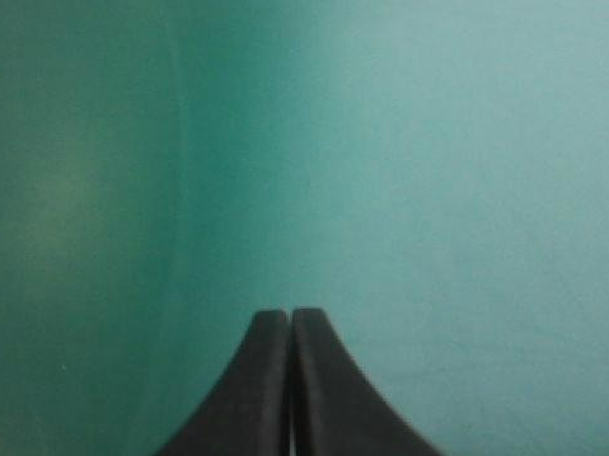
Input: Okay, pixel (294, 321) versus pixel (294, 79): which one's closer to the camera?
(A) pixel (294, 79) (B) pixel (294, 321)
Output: B
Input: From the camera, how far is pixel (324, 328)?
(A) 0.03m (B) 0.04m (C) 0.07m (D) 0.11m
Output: D
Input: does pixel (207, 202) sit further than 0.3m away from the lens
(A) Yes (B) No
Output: A
